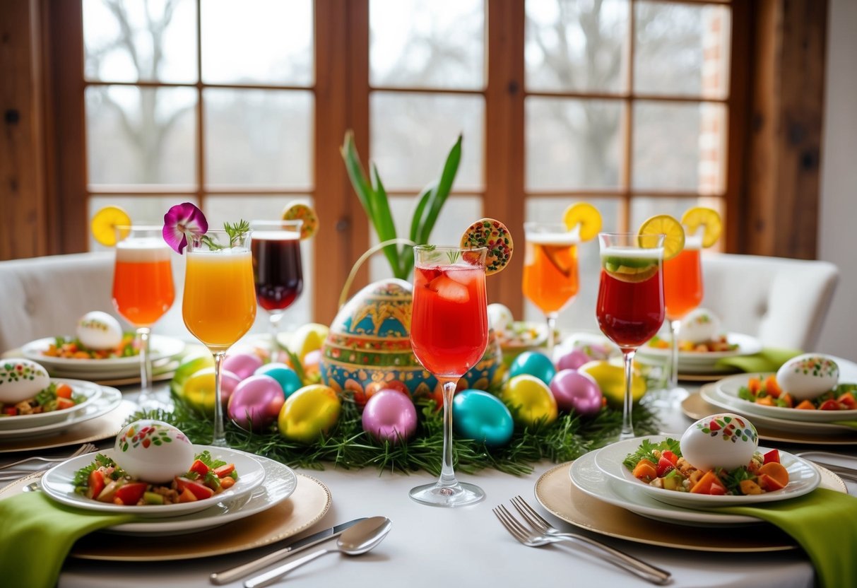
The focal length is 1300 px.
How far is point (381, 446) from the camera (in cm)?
129.6
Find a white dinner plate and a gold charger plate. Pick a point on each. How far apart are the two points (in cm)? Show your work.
White dinner plate: at (702, 500), depth ≈ 108.1 cm
Gold charger plate: at (643, 526), depth ≈ 109.7 cm
Difference in the image plane ≈ 5.2 cm
Depth difference = 109.7 − 108.1 = 1.6 cm
Straight-line distance = √(difference in the image plane² + depth difference²) = √(5.2² + 1.6²) = 5.4 cm
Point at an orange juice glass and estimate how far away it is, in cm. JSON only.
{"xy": [220, 301], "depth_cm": 135.5}
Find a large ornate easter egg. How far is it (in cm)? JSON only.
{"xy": [386, 345], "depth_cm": 139.3}
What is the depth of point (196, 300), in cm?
135.8
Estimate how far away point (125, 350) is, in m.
1.694
